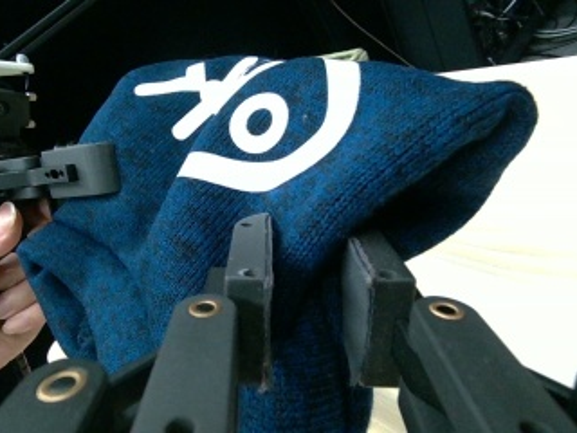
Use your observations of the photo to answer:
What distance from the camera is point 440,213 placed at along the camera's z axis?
102mm

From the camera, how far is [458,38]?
132.2cm

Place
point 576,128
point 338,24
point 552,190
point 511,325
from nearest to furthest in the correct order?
point 511,325 → point 552,190 → point 576,128 → point 338,24

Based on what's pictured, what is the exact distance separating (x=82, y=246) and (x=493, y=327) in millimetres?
257

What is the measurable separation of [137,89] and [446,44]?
1.422 metres

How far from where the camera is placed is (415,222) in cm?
10.2

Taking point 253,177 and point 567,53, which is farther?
point 567,53

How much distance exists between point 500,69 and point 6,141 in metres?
0.489

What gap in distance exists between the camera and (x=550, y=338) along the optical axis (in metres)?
0.247

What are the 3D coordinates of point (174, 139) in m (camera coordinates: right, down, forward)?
(-0.053, -0.035, 0.177)

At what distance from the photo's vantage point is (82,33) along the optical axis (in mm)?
928

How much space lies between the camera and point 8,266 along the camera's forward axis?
207 millimetres

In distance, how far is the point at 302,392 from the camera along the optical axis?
3.37 inches

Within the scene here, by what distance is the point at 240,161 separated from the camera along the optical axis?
112mm

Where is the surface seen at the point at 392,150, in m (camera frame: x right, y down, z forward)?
(0.020, -0.013, 0.080)

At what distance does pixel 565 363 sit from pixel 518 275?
0.066 metres

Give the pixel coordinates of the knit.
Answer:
(386, 136)

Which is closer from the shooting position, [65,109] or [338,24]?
[65,109]
